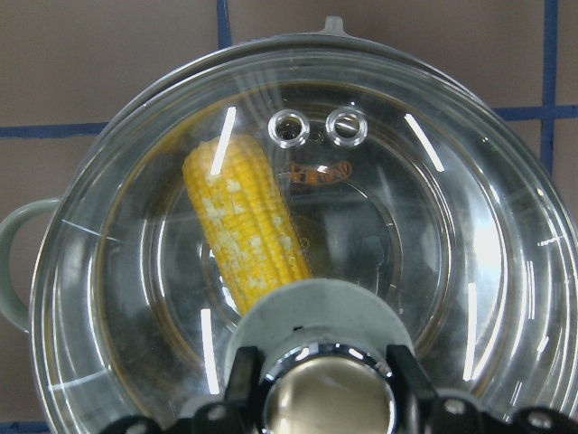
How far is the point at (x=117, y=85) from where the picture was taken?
around 313 millimeters
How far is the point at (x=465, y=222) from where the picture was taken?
around 231 millimeters
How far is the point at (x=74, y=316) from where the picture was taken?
around 200 millimeters
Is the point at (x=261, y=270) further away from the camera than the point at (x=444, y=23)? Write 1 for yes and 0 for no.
0
